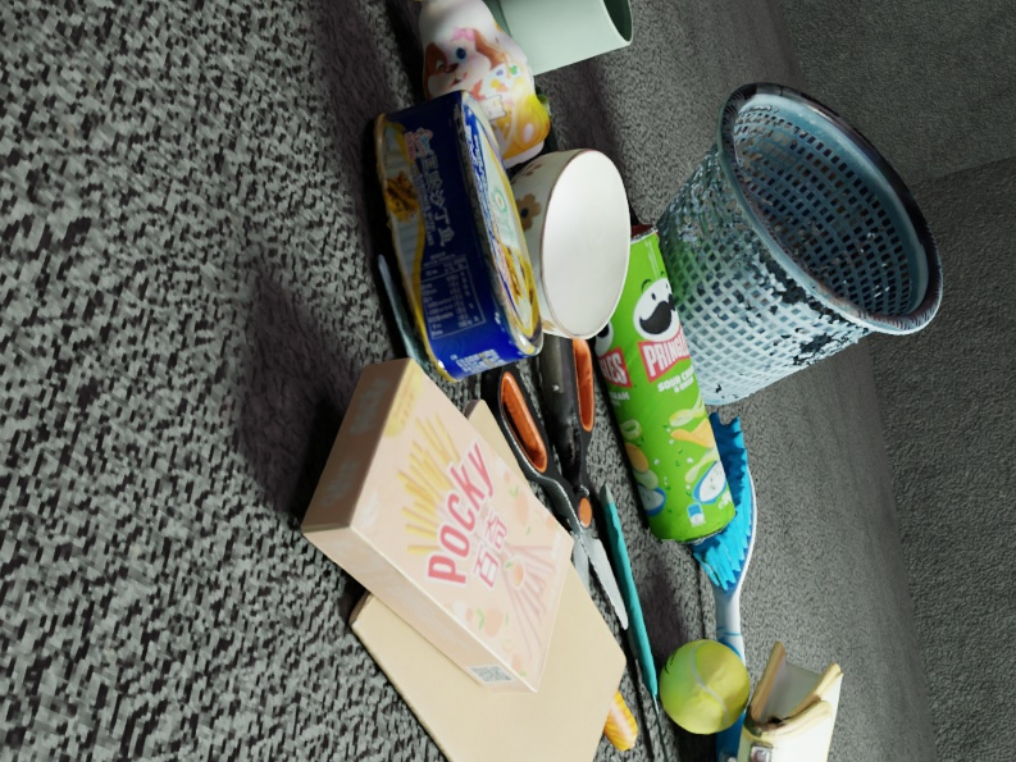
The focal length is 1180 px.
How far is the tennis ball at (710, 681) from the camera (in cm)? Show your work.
Edge pixels: (704, 638), (704, 734)
True size across the line of sight ≈ 6.9 cm
Size in pixels = 734 - 638 = 96 px
Depth = focal length · true size / size in pixels = 1180 · 6.9 / 96 = 84.8 cm
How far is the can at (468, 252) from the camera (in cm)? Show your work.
Edge pixels: (422, 104), (490, 370)
True size across the line of sight ≈ 14.2 cm
Size in pixels = √((490 - 422)² + (370 - 104)²) = 275 px
Depth = focal length · true size / size in pixels = 1180 · 14.2 / 275 = 60.9 cm
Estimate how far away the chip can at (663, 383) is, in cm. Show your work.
Edge pixels: (631, 235), (716, 533)
True size across the line of sight ≈ 23.3 cm
Size in pixels = √((716 - 631)² + (533 - 235)²) = 310 px
Depth = focal length · true size / size in pixels = 1180 · 23.3 / 310 = 88.7 cm
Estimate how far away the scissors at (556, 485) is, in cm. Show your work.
Edge pixels: (563, 339), (623, 630)
True size across the line of sight ≈ 18.4 cm
Size in pixels = √((623 - 563)² + (630 - 339)²) = 297 px
Depth = focal length · true size / size in pixels = 1180 · 18.4 / 297 = 73.1 cm
